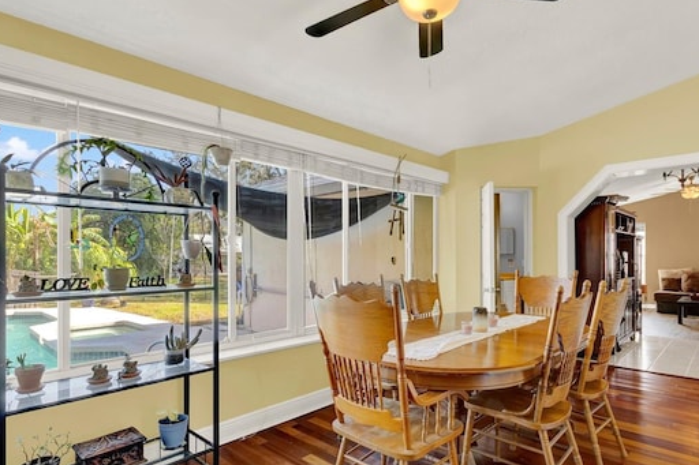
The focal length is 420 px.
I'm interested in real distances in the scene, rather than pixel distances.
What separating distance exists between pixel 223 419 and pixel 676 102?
4.76 meters

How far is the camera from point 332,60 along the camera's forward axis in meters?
2.85

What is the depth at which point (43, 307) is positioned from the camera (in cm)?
220

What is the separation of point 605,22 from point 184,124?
288 cm

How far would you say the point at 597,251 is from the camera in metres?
5.05

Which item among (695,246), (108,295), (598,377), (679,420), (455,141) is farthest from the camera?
(695,246)

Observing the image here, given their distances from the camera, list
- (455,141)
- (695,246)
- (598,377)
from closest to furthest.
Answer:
(598,377)
(455,141)
(695,246)

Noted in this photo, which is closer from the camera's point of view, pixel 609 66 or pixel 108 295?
pixel 108 295

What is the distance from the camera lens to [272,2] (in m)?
2.25

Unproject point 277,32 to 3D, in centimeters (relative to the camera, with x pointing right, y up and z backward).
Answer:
(-42, 116, -248)

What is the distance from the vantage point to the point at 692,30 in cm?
318

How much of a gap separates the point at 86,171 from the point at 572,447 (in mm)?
2940

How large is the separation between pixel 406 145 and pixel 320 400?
268cm

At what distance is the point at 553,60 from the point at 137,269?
3363 mm

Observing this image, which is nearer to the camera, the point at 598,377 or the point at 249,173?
the point at 598,377

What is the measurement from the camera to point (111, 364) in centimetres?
237

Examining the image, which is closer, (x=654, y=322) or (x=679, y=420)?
(x=679, y=420)

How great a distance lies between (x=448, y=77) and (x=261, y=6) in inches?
65.2

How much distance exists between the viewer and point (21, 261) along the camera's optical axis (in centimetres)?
210

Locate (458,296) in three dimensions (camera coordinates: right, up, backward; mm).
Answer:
(1240, -743, -4758)

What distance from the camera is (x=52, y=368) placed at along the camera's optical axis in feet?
7.09

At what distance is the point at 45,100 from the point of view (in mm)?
2144

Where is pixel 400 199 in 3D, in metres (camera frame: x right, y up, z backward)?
(0.54, 0.34, -4.43)
